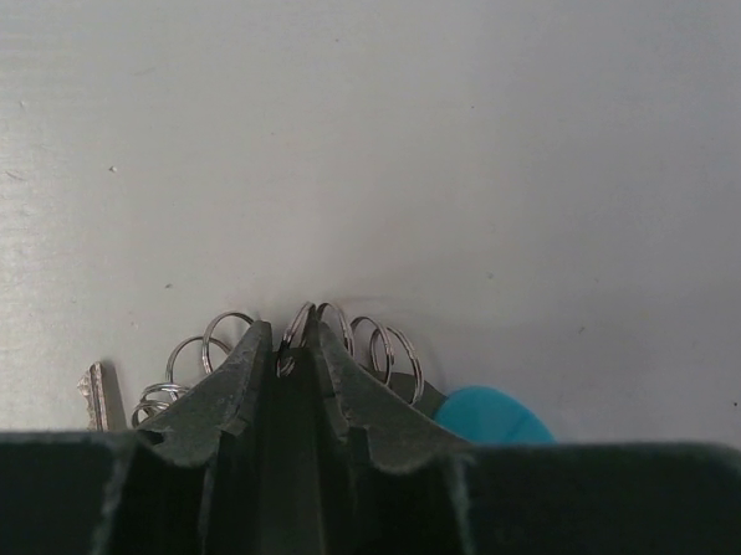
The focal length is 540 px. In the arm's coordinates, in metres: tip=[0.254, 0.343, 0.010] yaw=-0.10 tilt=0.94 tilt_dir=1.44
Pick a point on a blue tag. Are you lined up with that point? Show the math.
Blue tag: pixel (491, 417)
Going straight down, the gripper lands at: (288, 331)
Error right in the image ≈ 0.057 m
Error up in the image ≈ -0.024 m
Image right, in the arm's axes = (cos(yaw), sin(yaw)) = (cos(-0.10), sin(-0.10)) = (0.995, -0.100)
Image up, in the arm's axes = (-sin(yaw), cos(yaw)) = (0.100, 0.995)
Move = error right × image right + error up × image up = 0.057 × (0.995, -0.100) + (-0.024) × (0.100, 0.995) = (0.054, -0.030) m
Target = tip + move = (0.254, 0.343) + (0.054, -0.030) = (0.308, 0.313) m
Distance to move = √(0.054² + (-0.030)²) = 0.062 m
Lined up (within 0.02 m)? 0.062 ≥ 0.02, so no
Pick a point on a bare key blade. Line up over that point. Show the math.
Bare key blade: pixel (98, 396)
Going straight down, the gripper lands at: (288, 331)
Error right in the image ≈ -0.053 m
Error up in the image ≈ -0.018 m
Image right, in the arm's axes = (cos(yaw), sin(yaw)) = (cos(-0.10), sin(-0.10)) = (0.995, -0.100)
Image up, in the arm's axes = (-sin(yaw), cos(yaw)) = (0.100, 0.995)
Move = error right × image right + error up × image up = -0.053 × (0.995, -0.100) + (-0.018) × (0.100, 0.995) = (-0.055, -0.013) m
Target = tip + move = (0.254, 0.343) + (-0.055, -0.013) = (0.199, 0.330) m
Distance to move = √((-0.055)² + (-0.013)²) = 0.057 m
Already lined up (within 0.02 m)? 0.057 ≥ 0.02, so no
